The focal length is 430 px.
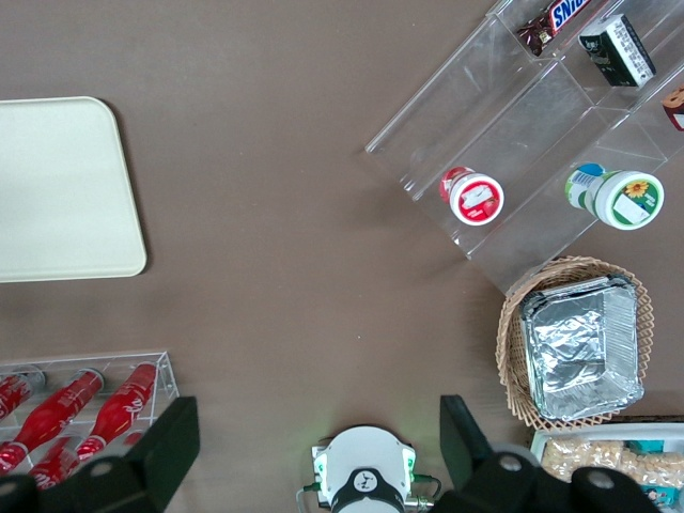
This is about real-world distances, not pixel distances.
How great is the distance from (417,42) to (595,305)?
427mm

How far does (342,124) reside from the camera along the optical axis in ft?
1.892

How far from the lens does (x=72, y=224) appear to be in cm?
61.8

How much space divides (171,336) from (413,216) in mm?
428

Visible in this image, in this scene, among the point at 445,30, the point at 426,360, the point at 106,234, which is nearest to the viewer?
the point at 445,30

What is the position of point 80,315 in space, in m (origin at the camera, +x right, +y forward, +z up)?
(-0.421, 0.672, -0.098)

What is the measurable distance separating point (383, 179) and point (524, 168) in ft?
0.651

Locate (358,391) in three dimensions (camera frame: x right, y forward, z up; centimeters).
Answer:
(1.7, 72.6, -23.7)

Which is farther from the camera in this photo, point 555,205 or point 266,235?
point 266,235

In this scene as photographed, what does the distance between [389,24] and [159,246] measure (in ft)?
1.457

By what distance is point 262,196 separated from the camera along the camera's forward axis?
0.608m

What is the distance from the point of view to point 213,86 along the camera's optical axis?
55.8cm

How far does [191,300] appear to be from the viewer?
0.663 meters

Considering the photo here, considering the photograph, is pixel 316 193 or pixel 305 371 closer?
pixel 316 193

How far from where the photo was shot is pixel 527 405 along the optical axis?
65.4 centimetres

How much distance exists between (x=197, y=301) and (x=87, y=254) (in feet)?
0.559

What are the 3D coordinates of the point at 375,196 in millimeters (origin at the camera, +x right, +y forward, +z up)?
(39, 609, 82)

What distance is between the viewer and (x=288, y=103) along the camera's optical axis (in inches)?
22.33

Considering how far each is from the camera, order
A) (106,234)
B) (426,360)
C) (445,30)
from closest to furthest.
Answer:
(445,30) < (106,234) < (426,360)

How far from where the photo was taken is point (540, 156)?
23.37 inches

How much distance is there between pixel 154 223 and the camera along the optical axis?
2.034ft

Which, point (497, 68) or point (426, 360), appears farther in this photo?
point (426, 360)

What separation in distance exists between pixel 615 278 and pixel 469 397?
31.8 centimetres
